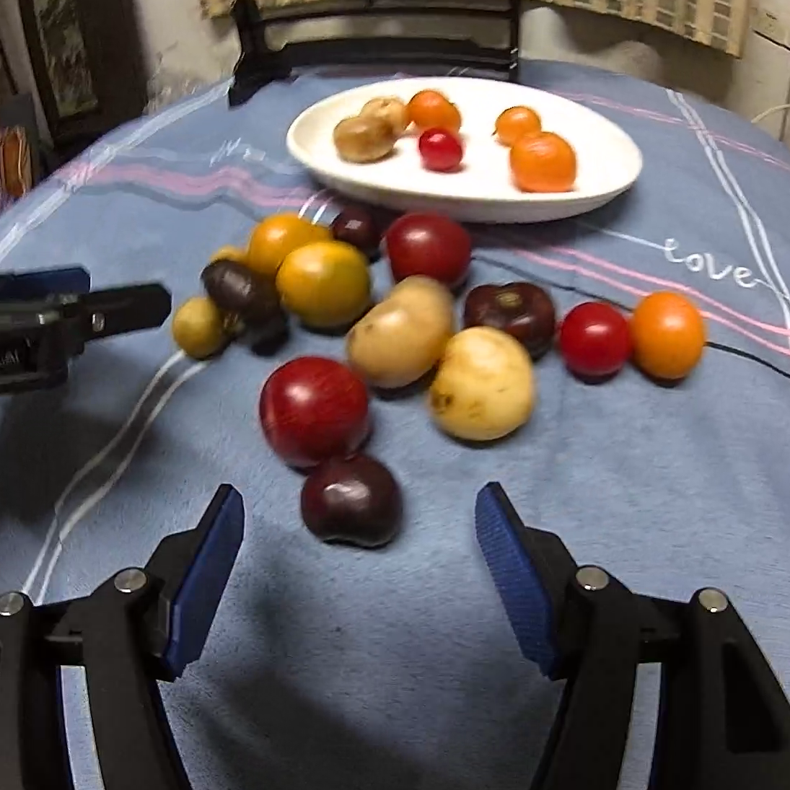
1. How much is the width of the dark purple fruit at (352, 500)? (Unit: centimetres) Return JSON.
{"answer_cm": 3.1}
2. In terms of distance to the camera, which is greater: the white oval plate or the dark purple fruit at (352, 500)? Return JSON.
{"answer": "white oval plate"}
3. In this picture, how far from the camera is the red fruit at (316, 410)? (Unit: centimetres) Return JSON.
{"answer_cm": 13.6}
